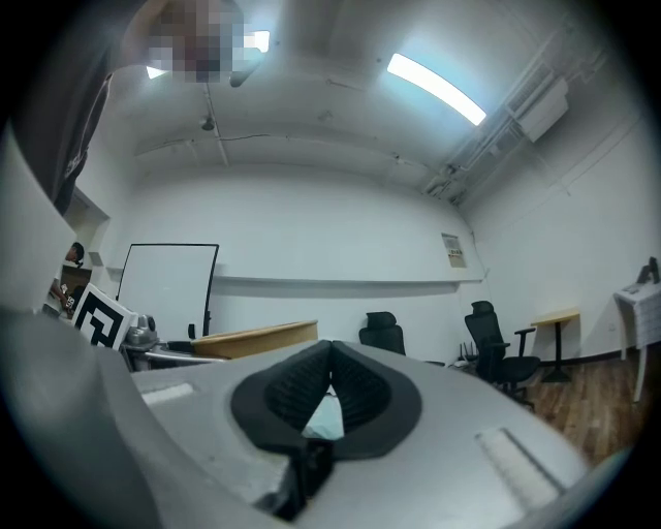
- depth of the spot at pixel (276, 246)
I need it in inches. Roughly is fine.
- 59 in
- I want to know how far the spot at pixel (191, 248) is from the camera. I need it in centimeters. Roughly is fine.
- 113 cm
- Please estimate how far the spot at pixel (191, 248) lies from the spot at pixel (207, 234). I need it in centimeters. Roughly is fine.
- 30 cm
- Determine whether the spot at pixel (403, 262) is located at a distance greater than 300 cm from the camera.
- no
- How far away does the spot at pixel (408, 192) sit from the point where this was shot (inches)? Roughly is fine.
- 90 in
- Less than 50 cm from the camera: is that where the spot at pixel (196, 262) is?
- no
